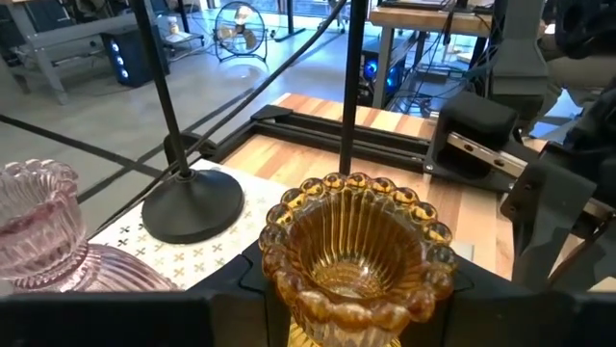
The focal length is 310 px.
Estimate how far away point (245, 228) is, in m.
0.215
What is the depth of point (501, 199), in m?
0.446
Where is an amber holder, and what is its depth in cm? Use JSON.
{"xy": [355, 253], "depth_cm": 9.3}
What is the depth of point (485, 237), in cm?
39.1
